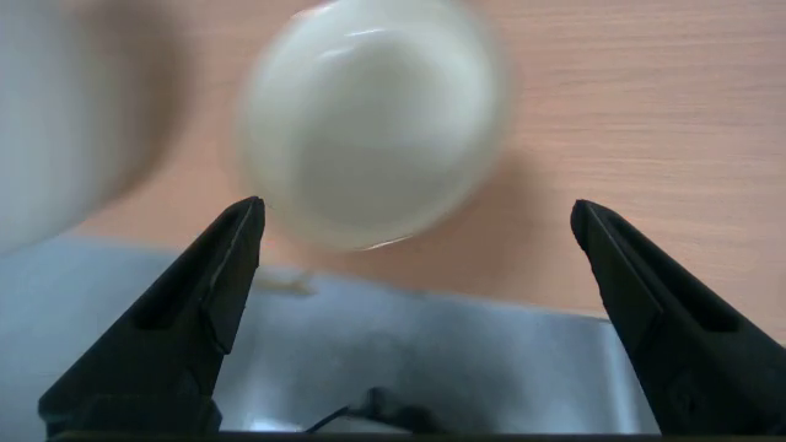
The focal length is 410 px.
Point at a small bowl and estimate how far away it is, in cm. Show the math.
Pixel: (367, 123)
Edge pixels: (238, 125), (504, 125)
Span in pixels = 504 − 238 = 266 px
Real span ≈ 17.1 cm
Depth = focal length × real span / span in pixels = 410 × 17.1 / 266 = 26.4 cm
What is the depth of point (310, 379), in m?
1.011
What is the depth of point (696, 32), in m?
0.216
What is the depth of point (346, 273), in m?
0.215
